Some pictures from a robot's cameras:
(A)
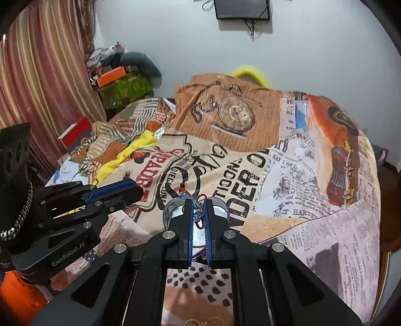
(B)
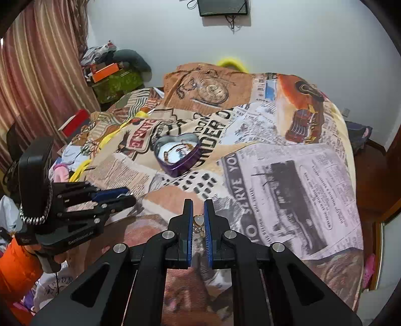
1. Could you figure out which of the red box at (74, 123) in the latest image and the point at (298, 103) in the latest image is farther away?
The red box at (74, 123) in the latest image.
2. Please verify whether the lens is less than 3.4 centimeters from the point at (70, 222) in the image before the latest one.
No.
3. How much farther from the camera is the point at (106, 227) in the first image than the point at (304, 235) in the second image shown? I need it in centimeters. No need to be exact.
8 centimeters.
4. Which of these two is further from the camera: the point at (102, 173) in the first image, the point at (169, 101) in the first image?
The point at (169, 101) in the first image.
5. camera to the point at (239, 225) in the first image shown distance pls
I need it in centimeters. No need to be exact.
23 centimeters.
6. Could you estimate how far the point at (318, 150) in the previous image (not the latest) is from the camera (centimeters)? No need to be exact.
31 centimeters.
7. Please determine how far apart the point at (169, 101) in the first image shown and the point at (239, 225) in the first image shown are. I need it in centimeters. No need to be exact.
83 centimeters.
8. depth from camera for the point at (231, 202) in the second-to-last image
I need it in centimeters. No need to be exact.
25 centimeters.
